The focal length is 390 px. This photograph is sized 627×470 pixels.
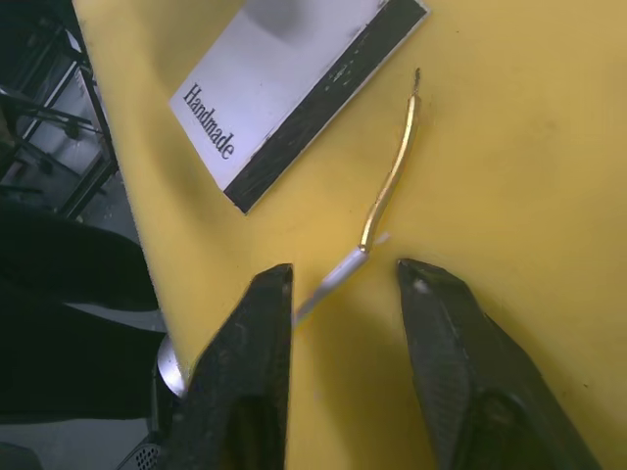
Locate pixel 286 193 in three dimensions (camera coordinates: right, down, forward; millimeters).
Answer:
(-9, -13, 125)

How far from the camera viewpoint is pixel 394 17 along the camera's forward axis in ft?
0.380

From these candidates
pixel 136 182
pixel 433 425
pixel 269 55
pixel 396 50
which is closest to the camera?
pixel 433 425

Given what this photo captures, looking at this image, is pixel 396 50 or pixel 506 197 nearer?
pixel 506 197

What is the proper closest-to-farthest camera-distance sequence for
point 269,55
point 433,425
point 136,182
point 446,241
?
point 433,425 → point 446,241 → point 269,55 → point 136,182

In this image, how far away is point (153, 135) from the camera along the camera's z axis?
18.1 centimetres

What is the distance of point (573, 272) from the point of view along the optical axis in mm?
77

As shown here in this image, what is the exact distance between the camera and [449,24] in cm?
10.9

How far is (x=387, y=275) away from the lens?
10.0cm

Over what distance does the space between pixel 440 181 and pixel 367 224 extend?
0.022 m

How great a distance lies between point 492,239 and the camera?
88mm

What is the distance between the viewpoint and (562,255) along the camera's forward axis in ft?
0.260

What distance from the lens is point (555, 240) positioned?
81 mm

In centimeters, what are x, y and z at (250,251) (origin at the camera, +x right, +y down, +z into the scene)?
(-2.1, 0.6, 12.8)

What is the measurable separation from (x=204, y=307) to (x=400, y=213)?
3.02 inches

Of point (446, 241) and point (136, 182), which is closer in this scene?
point (446, 241)

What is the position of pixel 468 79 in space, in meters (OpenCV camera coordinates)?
(0.042, -0.041, 0.101)

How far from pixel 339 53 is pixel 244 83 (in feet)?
0.141

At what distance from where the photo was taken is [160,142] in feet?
0.579

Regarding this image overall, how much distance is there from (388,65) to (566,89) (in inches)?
1.95

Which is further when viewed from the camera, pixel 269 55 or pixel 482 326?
pixel 269 55

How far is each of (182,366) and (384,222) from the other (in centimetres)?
8.9

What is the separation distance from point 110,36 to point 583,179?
0.876ft
